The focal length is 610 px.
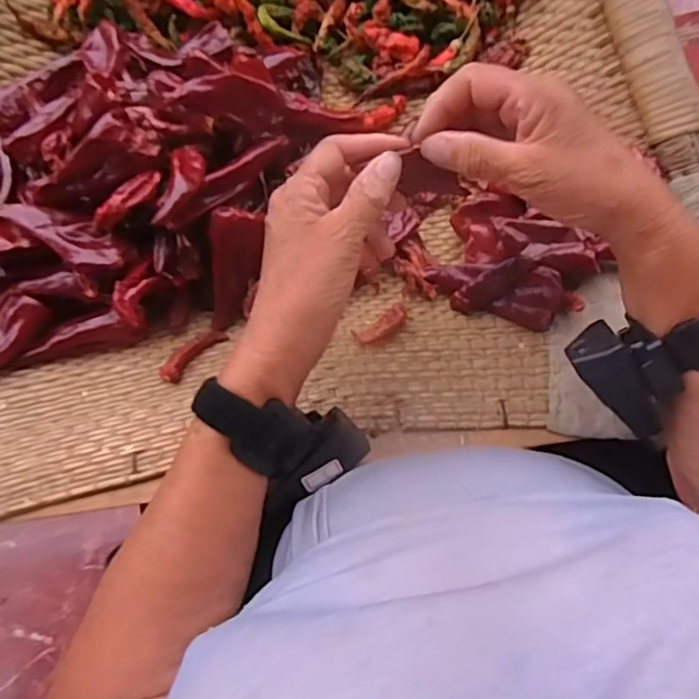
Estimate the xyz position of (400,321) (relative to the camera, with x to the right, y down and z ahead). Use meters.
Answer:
(0.038, -0.021, 0.437)

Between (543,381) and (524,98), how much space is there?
0.190 metres

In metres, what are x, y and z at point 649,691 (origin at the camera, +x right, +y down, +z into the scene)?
(0.101, 0.114, 0.202)

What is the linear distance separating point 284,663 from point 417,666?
0.049 m

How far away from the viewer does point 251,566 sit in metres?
0.342

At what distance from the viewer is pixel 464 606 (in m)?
0.243

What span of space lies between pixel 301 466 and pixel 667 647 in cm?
20.6

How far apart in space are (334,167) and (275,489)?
0.186m

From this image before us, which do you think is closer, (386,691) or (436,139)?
(386,691)

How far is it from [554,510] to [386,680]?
11.8 centimetres

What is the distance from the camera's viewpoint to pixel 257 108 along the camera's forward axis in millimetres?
418

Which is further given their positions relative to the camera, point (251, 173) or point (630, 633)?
point (251, 173)

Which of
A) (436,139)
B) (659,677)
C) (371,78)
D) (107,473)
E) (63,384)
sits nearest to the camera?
(659,677)

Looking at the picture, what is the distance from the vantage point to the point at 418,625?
23.7 centimetres

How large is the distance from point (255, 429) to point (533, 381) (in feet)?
0.660

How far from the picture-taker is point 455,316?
44.7 cm

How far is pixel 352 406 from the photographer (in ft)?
1.346

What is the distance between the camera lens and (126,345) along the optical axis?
0.446 m

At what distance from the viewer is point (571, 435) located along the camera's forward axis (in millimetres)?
400

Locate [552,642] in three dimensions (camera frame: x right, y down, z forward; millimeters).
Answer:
(75, 108, 225)

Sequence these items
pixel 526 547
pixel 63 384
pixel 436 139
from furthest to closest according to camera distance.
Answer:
pixel 63 384 → pixel 436 139 → pixel 526 547

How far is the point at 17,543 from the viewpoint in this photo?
0.849 m

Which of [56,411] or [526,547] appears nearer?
[526,547]
